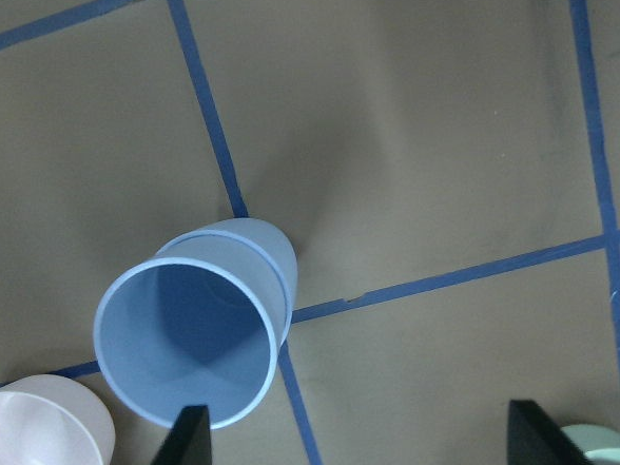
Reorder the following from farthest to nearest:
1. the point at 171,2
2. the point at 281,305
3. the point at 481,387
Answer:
the point at 481,387 > the point at 171,2 > the point at 281,305

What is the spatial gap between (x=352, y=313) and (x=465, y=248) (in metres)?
0.093

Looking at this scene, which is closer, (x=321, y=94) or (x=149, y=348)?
(x=149, y=348)

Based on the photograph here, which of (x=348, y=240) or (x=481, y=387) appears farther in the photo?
(x=481, y=387)

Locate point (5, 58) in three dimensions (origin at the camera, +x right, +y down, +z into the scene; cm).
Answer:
(-20.0, -11.5, 32.6)

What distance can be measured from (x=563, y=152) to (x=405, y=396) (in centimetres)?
20.8

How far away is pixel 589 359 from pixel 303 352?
21.1 centimetres

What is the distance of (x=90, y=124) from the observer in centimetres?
33.4

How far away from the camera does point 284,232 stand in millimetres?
345

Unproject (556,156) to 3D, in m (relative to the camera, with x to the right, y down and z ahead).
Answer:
(0.162, -0.050, 0.320)

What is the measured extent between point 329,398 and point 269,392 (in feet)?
0.152

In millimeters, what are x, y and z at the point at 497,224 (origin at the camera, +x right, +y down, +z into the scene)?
(128, -6, 334)

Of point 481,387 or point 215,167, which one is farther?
point 481,387

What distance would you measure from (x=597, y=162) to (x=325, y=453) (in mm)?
292

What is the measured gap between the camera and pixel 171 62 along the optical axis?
0.321 m

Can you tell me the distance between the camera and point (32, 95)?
1.087 ft

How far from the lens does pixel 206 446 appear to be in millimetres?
141

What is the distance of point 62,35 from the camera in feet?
1.051

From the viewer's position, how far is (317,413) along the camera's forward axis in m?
0.379

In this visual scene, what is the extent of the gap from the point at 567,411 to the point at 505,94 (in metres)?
0.241

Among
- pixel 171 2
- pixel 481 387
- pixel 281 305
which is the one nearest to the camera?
pixel 281 305

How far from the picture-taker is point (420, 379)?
0.367 meters

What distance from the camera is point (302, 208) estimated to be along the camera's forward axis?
0.340 m
